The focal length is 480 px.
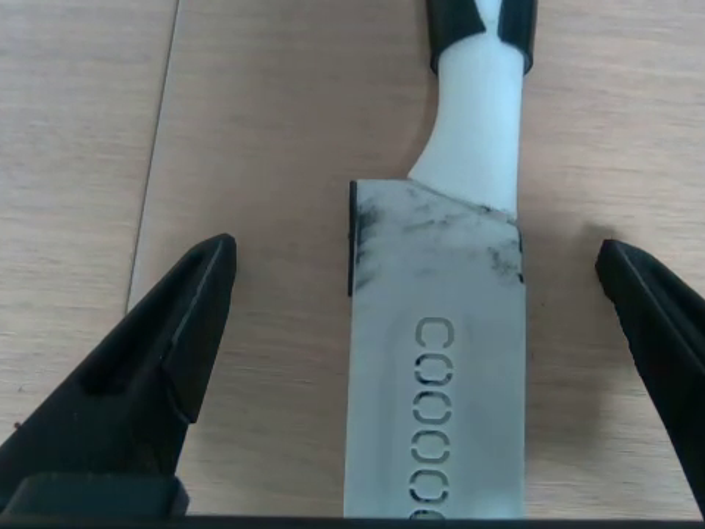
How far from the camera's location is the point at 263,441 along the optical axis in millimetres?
137

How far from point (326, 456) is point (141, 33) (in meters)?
0.153

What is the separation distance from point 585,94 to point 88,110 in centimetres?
16.3

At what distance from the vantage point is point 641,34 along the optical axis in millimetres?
149

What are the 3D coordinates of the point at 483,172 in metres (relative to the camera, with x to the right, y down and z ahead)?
(0.035, -0.024, 0.126)

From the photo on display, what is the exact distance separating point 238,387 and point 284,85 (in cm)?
9.5

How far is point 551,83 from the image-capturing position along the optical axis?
0.149 m

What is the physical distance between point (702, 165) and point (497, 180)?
72 millimetres

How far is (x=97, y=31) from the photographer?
173 mm

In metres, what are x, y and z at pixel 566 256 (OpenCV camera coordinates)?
(0.064, -0.002, 0.140)

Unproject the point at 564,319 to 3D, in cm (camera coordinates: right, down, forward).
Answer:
(6.3, 1.6, 13.7)

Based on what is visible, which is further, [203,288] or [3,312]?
[3,312]

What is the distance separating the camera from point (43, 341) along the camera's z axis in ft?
0.482

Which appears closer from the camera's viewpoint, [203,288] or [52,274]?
[203,288]

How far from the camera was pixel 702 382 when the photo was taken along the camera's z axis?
3.15 inches

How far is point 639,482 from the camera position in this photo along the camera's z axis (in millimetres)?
129

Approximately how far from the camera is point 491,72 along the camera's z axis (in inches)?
5.13

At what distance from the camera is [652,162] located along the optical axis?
14.2cm

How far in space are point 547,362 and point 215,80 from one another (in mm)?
137

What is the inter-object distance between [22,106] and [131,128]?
0.125 ft

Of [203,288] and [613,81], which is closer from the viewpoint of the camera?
[203,288]
